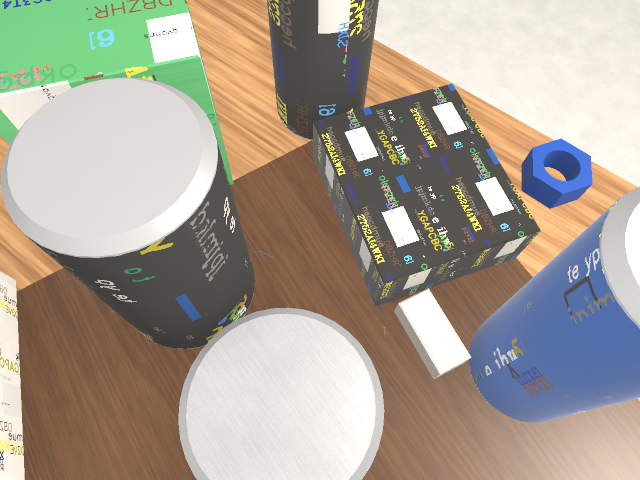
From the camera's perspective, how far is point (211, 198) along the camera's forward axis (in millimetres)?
159

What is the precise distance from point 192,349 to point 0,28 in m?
0.162

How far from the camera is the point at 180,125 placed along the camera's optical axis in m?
0.159

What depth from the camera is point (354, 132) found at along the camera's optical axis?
10.46 inches

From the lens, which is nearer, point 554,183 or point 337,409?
point 337,409

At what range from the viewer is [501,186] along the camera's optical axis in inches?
9.96

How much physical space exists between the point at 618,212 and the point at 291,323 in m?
0.133

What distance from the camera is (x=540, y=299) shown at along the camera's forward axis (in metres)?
0.170

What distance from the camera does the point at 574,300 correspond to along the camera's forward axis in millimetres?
147

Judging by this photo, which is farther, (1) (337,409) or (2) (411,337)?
(2) (411,337)

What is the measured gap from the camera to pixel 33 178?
15.0 cm

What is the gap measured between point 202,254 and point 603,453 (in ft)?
0.667

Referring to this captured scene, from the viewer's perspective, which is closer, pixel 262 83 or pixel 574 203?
pixel 574 203

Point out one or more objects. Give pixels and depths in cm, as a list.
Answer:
- can (281, 401): 20.8 cm
- block (431, 333): 24.1 cm

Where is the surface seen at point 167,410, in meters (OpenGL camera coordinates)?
(-0.072, -0.080, -0.239)

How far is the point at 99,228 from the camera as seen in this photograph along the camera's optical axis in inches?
5.66

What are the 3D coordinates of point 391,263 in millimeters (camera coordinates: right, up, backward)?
(33, -11, -235)
